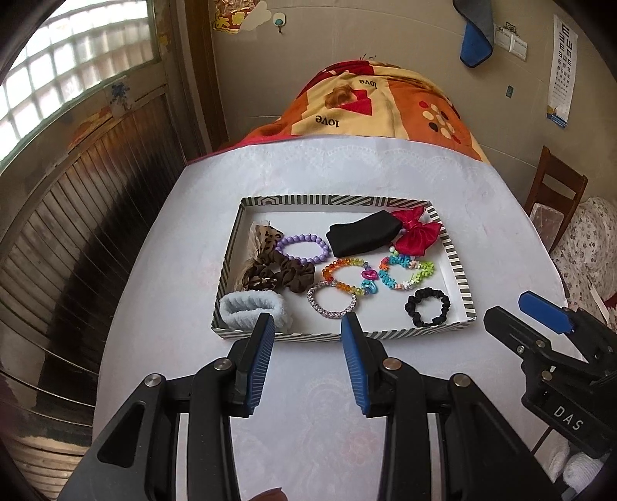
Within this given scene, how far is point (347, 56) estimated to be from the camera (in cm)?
51.6

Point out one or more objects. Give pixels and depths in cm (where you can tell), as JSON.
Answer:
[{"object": "silver bracelet", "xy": [332, 305]}, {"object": "black cloth band", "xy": [363, 235]}, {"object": "striped shallow box", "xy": [459, 270], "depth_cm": 29.4}, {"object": "rainbow bracelet", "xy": [347, 276]}, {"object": "wooden chair", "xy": [555, 193]}, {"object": "pale blue fluffy band", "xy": [251, 308]}]

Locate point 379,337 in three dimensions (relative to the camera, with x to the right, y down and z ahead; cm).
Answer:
(8.3, 9.3, 25.8)

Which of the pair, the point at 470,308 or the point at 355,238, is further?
the point at 355,238

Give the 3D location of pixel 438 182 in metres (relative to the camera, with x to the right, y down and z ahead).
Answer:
(0.271, -0.159, 0.424)

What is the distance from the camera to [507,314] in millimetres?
106

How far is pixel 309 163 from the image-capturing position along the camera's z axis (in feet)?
1.424

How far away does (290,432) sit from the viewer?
0.681 ft

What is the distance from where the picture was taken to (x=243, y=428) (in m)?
0.207

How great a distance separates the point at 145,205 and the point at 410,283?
0.594 meters

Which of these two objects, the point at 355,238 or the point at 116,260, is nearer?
the point at 355,238

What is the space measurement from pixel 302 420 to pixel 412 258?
274 mm

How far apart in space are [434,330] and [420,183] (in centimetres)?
30.0

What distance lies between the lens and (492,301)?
0.297m

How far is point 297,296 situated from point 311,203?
0.539 feet

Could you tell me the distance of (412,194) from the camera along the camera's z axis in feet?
1.363

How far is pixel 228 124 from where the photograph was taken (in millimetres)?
744

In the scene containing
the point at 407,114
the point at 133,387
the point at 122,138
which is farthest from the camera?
the point at 407,114
